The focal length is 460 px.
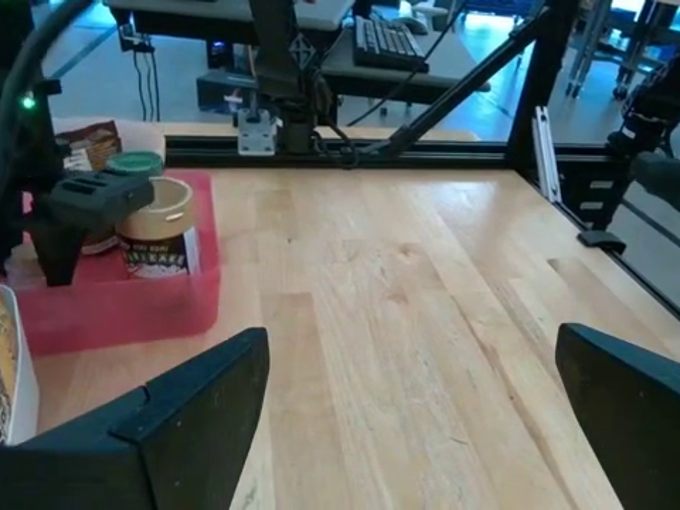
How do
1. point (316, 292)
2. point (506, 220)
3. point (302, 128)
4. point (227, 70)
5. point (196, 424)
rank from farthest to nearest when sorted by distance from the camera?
point (227, 70), point (302, 128), point (506, 220), point (316, 292), point (196, 424)

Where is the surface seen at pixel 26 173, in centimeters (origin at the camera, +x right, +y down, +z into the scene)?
(-19.6, -5.1, 29.8)

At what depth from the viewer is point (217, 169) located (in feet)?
2.164

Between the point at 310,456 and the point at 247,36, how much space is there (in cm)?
85.3

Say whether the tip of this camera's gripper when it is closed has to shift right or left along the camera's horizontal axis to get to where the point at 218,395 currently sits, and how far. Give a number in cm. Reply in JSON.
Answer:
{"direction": "left", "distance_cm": 3.8}

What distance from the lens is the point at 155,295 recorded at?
356 mm

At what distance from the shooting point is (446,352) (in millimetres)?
397

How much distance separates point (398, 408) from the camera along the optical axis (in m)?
0.346

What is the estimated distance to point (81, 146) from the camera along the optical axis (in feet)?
1.389

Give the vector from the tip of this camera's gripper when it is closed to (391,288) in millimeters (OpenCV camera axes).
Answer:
(36, 14, 357)

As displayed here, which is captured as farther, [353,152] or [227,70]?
[227,70]

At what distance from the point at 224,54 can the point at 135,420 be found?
420.9 cm

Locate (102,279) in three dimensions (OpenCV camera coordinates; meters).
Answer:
(-0.221, 0.023, 0.441)

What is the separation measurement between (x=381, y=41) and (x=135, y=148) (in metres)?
0.631

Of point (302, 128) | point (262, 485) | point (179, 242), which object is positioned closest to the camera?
point (262, 485)

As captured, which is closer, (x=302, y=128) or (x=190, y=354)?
(x=190, y=354)

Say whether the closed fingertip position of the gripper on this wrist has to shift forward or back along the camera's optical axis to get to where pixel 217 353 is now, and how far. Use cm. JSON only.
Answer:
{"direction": "back", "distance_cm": 1.9}

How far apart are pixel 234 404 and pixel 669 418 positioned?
0.073 meters

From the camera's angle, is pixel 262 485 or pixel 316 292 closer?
pixel 262 485

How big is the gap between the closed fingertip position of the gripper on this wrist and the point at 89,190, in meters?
0.254

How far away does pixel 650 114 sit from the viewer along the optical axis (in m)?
0.728

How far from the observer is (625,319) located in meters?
0.449

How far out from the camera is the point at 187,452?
0.071 meters

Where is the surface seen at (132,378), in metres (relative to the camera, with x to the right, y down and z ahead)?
(-0.156, 0.094, 0.353)

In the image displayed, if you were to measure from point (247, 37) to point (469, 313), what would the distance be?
75.6 centimetres

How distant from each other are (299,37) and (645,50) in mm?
4677

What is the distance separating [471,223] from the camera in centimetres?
58.9
